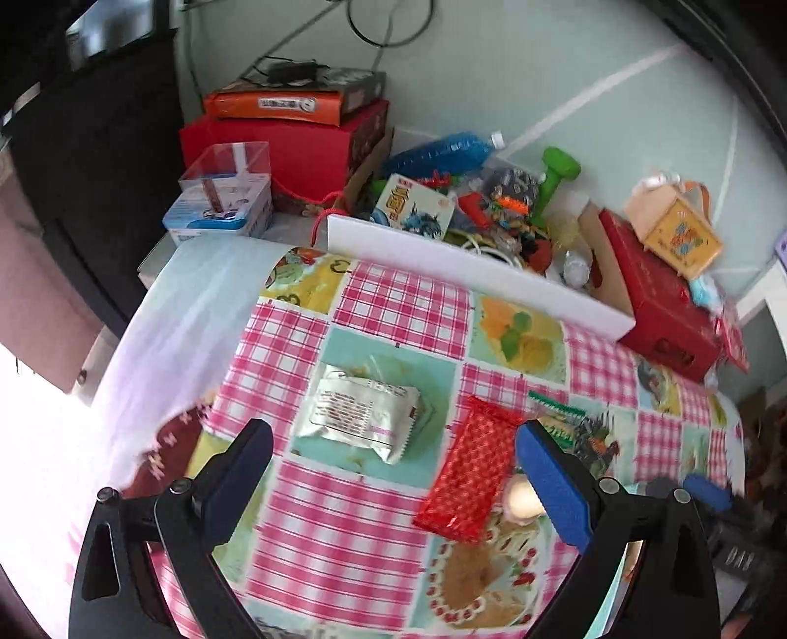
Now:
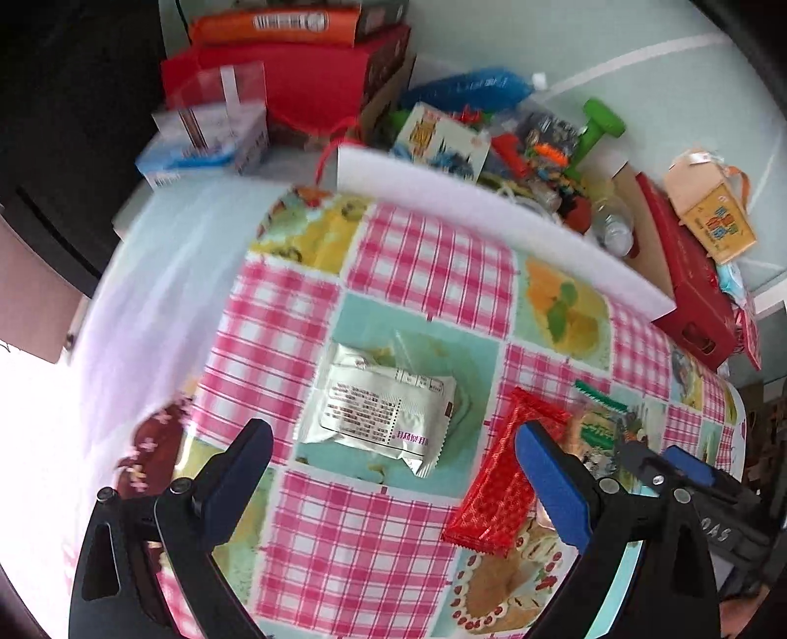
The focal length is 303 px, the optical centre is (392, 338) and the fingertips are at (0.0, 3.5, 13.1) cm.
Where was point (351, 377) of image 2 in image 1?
[335, 386]
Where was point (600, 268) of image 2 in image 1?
[554, 298]
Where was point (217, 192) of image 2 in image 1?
[231, 249]
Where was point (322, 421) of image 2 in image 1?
[312, 419]
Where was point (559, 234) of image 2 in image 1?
[513, 274]
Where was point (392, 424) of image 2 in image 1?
[365, 420]
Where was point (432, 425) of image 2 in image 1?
[397, 422]
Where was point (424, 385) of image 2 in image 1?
[390, 391]
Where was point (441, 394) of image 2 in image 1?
[404, 399]
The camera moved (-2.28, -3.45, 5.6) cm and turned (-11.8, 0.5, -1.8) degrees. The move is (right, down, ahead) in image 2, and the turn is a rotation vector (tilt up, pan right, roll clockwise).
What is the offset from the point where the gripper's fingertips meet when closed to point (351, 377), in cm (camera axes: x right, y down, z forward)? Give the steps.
In image 1: (335, 386)
Lens distortion: small
With the camera's turn undone = (335, 386) rotated by (11.8, -0.5, 1.8) degrees = (332, 321)
Parallax in y = 321 - 377 = -56 px
Pixels from centre = 321 - 338 = -17 px
Depth = (focal length · move down - pixels from centre · move ahead) / parallax = (303 · (-3.45) - (-17) · 5.6) / (-56) = (-1045.35 - (-95.2)) / (-56) = -950.15 / (-56) = 17.0 cm
Right of the camera = (x - centre x) · depth / focal length = (351 - 392) · 17.0 / 303 = -2.3 cm
Down from the camera = (y - centre y) · depth / focal length = (377 - 338) · 17.0 / 303 = 2.2 cm
From the fingertips = (right, down, depth) - fingertips = (-2.3, 2.2, 17.0) - (0.0, 3.5, 13.1) = (-2.3, -1.3, 3.9) cm
Would the fingertips close on that exact spot? no
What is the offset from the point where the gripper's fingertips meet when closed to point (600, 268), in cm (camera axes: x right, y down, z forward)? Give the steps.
In image 1: (554, 298)
Lens distortion: too large to triangulate
Depth by eye ≈ 24.1 cm
Right of the camera ≈ 20.6 cm
Down from the camera ≈ -6.9 cm
From the fingertips = (right, down, depth) - fingertips = (20.6, -6.9, 24.1) - (0.0, 3.5, 13.1) = (20.6, -10.4, 11.0) cm
Would the fingertips close on that exact spot? no
